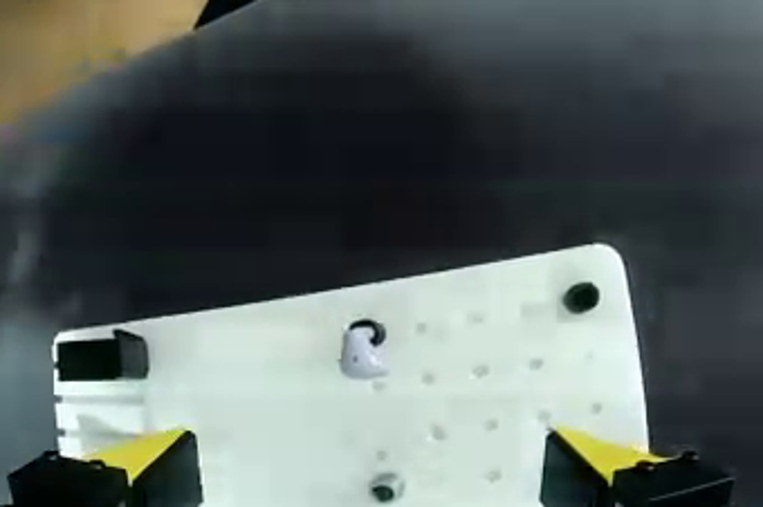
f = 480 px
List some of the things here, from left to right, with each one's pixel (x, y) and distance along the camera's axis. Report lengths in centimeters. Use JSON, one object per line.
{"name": "white plastic part", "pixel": [360, 357], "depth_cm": 14.8}
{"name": "black round knob", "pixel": [580, 299], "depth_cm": 15.9}

